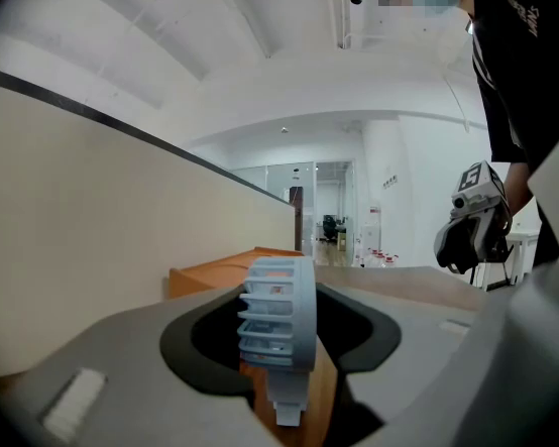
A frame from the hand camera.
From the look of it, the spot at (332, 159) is eleven feet from the camera.
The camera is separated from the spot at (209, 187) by one foot.
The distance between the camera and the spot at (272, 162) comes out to thirteen feet.
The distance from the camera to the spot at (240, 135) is seven feet.
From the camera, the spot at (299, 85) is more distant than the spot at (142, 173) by five feet.
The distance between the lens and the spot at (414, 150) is four feet.
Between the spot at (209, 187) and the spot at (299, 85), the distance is eight feet.
